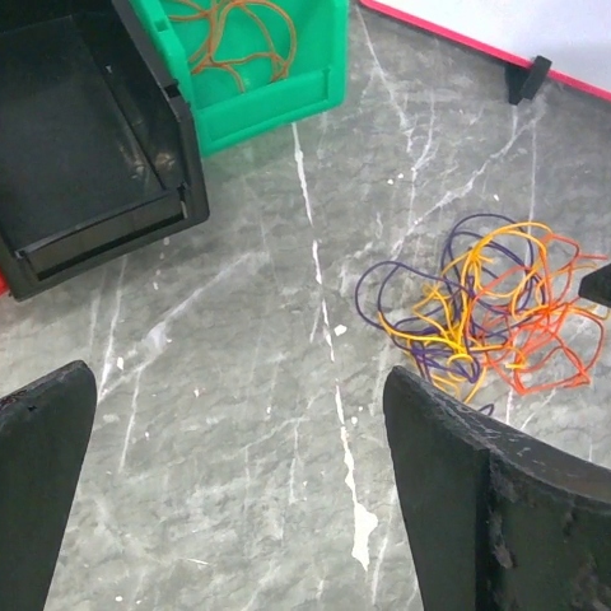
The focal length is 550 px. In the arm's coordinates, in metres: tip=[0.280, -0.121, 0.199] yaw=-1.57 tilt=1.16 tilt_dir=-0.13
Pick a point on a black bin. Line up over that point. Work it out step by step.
Black bin: pixel (52, 108)
Where the gripper would land: (154, 415)
Offset right in the image ~ -0.077 m
Offset up in the image ~ 0.187 m
Image right, in the arm's axes = (cos(yaw), sin(yaw)) = (cos(-1.57), sin(-1.57)) = (0.001, -1.000)
Image up, in the arm's axes = (-sin(yaw), cos(yaw)) = (1.000, 0.001)
Move = offset right * image right + offset up * image up = -0.077 * (0.001, -1.000) + 0.187 * (1.000, 0.001) = (0.187, 0.077) m
Target = tip + move = (0.280, -0.121) + (0.187, 0.077) = (0.467, -0.044) m
Length of the move = sqrt(0.187**2 + 0.077**2) = 0.202 m
Already lined up (within 0.02 m)? 0.202 >= 0.02, so no
